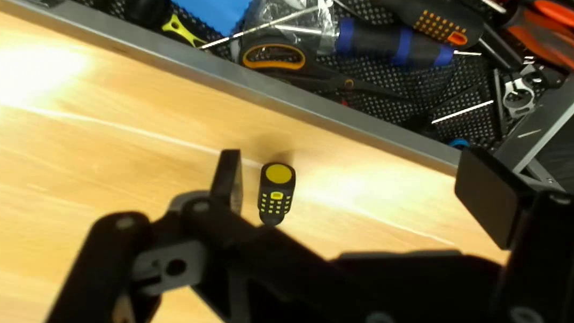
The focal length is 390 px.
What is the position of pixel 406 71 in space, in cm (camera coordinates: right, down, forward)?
(12.6, -9.5, 40.7)

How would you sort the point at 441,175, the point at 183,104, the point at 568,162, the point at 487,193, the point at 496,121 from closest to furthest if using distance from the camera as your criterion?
the point at 487,193 < the point at 183,104 < the point at 441,175 < the point at 496,121 < the point at 568,162

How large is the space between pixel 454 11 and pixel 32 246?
1.526 feet

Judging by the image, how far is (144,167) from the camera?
0.344 m

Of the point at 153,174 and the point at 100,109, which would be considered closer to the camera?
the point at 100,109

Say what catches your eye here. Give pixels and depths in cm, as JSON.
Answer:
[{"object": "desk", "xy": [83, 184], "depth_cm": 35.6}, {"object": "black-and-yellow screwdriver", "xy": [275, 193], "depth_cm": 30.9}]

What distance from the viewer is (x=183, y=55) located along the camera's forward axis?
0.321 metres

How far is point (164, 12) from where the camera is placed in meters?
0.356

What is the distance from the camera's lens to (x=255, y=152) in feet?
1.086

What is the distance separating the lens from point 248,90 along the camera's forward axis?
0.319m

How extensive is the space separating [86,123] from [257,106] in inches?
5.51

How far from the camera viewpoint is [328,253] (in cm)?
39.5

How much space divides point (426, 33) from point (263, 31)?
153 millimetres

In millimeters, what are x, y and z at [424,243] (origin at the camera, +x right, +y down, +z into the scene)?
(136, 81, 387)

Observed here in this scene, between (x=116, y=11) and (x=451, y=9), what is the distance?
1.023 feet

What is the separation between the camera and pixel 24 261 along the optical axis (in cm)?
41.6

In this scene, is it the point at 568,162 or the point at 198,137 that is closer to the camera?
the point at 198,137

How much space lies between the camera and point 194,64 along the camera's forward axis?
0.316m
